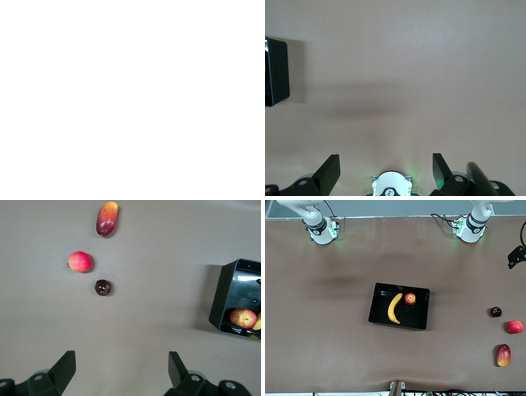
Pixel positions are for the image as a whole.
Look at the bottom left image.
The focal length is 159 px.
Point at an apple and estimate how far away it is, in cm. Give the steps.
Position in the image: (243, 317)
Edge pixels: (239, 327), (247, 308)
Span in the image = √((247 - 239)² + (327 - 308)²) = 21 px
True span ≈ 6.7 cm
Depth = focal length × true span / span in the image = 159 × 6.7 / 21 = 50.7 cm
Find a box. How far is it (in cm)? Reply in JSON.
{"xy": [222, 298], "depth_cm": 53.2}
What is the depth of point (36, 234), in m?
0.612
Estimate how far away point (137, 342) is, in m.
0.635
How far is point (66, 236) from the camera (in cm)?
60.7
